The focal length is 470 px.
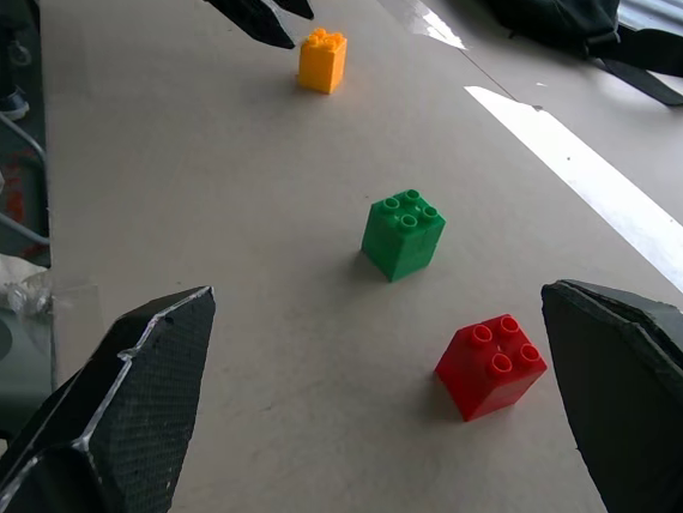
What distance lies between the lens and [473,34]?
0.520 meters

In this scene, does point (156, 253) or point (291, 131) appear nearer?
point (156, 253)

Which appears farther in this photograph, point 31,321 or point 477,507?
point 31,321

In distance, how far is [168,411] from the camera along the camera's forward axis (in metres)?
0.077

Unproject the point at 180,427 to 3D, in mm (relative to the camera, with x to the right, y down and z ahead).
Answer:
(-28, 30, 82)

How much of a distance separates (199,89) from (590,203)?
0.318 m

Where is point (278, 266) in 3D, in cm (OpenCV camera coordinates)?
(-3.6, 0.6, 27.1)

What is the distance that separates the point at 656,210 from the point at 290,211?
0.905ft

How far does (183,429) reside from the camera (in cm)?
8.4

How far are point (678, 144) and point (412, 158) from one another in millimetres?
264

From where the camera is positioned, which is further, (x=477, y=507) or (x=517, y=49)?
(x=517, y=49)

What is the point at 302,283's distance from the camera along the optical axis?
26.5 cm

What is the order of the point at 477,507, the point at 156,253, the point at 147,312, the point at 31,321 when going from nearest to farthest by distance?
the point at 147,312
the point at 477,507
the point at 31,321
the point at 156,253

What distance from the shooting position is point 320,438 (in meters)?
0.209

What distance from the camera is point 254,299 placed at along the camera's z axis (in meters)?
0.254

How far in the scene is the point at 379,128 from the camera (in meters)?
0.377

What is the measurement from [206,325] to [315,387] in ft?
0.447

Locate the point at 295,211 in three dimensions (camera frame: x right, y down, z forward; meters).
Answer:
(-0.030, -0.029, 0.302)

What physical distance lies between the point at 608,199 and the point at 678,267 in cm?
7.0

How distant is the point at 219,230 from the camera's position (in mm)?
283

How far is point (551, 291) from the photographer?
0.097m

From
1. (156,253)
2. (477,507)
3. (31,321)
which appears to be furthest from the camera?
(156,253)

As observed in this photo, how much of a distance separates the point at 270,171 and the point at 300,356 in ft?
0.475
